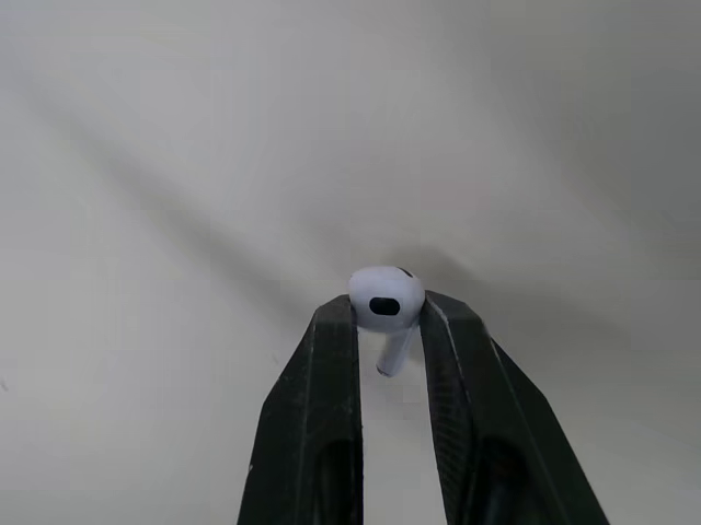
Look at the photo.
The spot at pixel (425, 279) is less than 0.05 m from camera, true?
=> No.
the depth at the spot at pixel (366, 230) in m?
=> 0.107 m.
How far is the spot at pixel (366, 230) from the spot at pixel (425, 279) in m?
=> 0.019 m.
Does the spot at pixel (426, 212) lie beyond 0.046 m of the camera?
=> Yes.
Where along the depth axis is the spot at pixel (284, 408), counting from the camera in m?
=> 0.066 m.
